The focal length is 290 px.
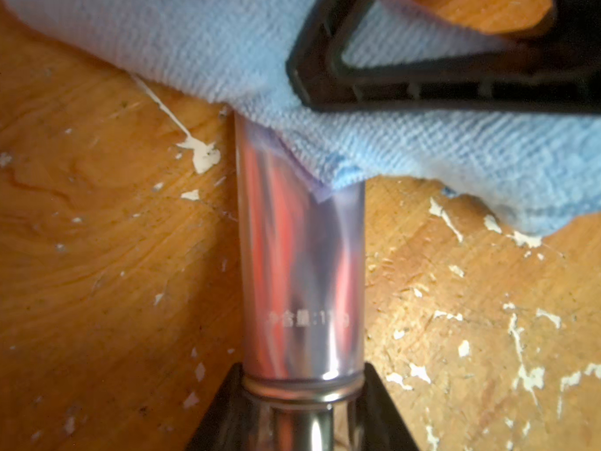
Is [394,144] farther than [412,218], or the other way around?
[412,218]

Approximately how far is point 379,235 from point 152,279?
8.1cm

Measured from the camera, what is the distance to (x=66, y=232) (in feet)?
0.293

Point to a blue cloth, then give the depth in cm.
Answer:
[195,34], 7.6 cm

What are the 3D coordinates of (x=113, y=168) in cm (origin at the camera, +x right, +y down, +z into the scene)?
(-6.0, -1.7, 9.4)

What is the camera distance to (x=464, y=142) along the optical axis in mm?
76

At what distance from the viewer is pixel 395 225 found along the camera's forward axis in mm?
117

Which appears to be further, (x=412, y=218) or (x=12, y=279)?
(x=412, y=218)

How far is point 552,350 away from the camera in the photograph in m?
0.131

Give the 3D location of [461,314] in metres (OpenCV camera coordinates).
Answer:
(0.065, 0.033, 0.121)

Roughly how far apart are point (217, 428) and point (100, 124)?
0.090 meters

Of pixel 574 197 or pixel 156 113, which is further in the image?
pixel 156 113

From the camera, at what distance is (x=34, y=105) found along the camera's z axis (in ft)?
0.294

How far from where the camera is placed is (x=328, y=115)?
81 mm

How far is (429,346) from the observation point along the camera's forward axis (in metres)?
0.116

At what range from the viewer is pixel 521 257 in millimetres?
131

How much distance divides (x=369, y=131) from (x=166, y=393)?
0.095 metres

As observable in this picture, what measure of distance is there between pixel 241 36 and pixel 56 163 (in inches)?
2.67

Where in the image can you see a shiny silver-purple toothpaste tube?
(302, 267)
